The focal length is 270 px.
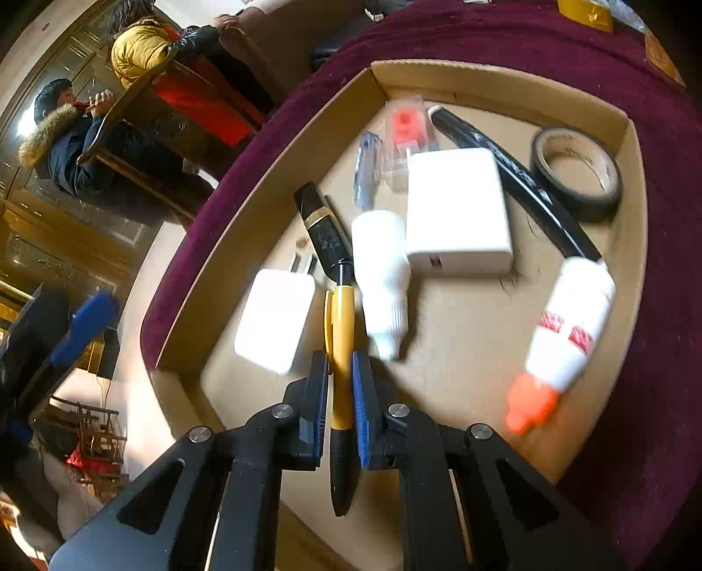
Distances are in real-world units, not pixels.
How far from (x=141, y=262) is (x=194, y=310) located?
323.0cm

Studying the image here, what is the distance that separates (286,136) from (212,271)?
0.152 metres

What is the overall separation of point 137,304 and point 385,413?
118.47 inches

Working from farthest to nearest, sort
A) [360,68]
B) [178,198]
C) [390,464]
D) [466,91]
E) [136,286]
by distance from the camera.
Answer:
[136,286]
[178,198]
[360,68]
[466,91]
[390,464]

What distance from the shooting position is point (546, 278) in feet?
0.297

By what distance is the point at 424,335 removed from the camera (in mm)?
111

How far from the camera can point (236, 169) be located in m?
0.245

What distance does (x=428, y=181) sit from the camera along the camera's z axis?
0.108 m

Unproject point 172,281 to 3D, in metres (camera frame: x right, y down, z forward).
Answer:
(-0.162, -0.007, 0.232)

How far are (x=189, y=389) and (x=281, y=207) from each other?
5.49 inches

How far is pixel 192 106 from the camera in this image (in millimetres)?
650

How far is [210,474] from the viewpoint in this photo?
5.4 cm

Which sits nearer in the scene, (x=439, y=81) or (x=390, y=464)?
(x=390, y=464)

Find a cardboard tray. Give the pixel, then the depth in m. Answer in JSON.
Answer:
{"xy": [245, 219], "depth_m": 0.150}

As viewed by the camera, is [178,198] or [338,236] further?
[178,198]

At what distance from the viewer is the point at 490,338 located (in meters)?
0.097

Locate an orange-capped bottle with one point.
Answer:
(566,324)

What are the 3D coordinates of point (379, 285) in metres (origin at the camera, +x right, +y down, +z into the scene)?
(0.017, -0.001, 0.110)

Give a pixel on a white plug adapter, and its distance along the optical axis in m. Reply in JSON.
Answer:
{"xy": [274, 322], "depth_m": 0.122}

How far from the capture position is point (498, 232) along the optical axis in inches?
3.34

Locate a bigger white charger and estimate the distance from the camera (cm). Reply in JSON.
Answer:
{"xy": [456, 211], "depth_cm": 9.6}
